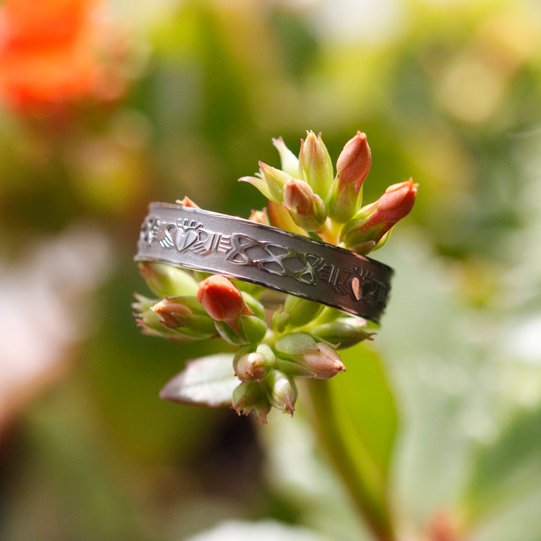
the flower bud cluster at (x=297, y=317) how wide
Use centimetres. 2.5
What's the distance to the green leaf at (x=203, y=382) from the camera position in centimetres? 7.3
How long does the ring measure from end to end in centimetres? 2.1
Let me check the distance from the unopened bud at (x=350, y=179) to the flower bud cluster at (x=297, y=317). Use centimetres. 1.3
